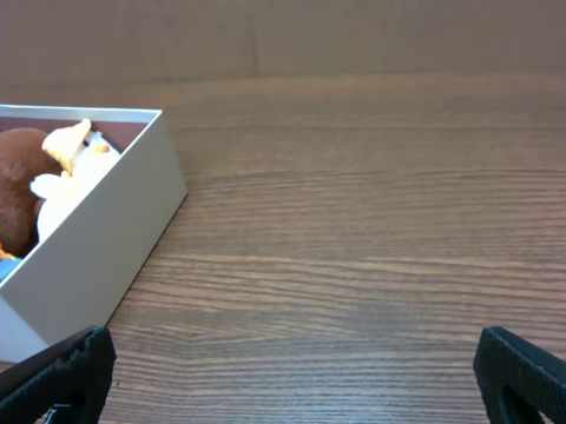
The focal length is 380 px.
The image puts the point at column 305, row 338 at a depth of 26.1 cm.
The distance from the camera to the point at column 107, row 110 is 34.0 cm.
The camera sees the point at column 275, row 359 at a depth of 25.2 cm.
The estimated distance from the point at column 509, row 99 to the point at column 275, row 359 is 45.9 cm.
